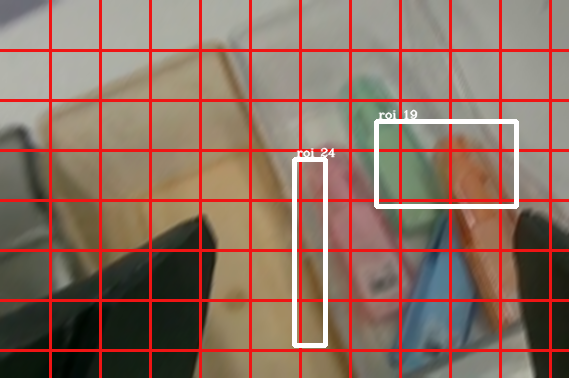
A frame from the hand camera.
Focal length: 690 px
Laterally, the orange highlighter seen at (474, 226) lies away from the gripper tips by 4 centimeters to the right.
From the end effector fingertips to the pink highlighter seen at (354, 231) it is 13 centimeters.
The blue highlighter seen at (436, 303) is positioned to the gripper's right.
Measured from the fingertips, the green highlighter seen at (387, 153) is 15 centimeters away.
